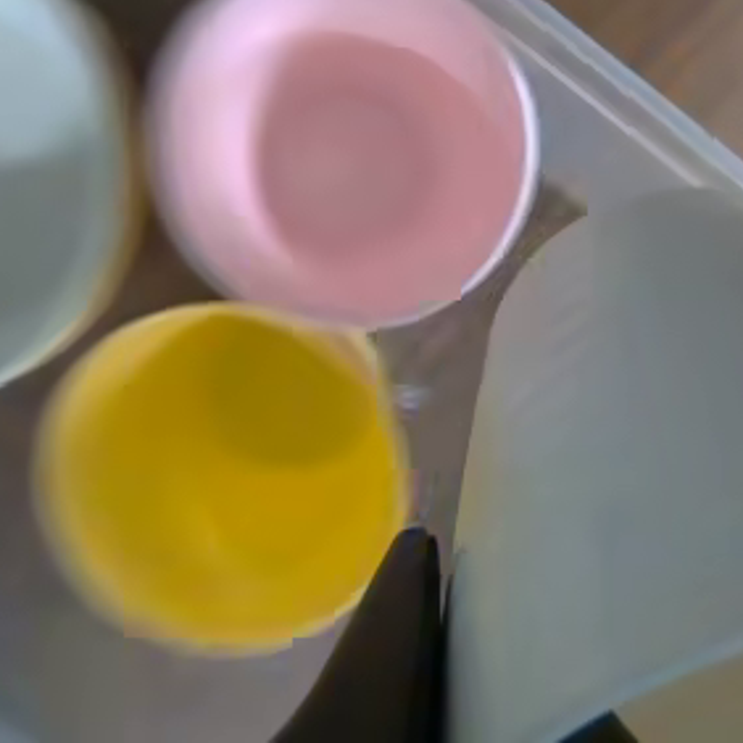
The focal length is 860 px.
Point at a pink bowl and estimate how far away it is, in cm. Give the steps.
Position in the image: (322, 233)
Endpoints: (154, 138), (536, 138)
Size in pixels = 536 − 154 = 382 px
Real size ≈ 8.1 cm
Depth = focal length × real size / size in pixels = 860 × 8.1 / 382 = 18.2 cm
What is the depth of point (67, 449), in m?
0.195
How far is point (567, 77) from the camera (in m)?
0.274
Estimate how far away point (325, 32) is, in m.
0.181
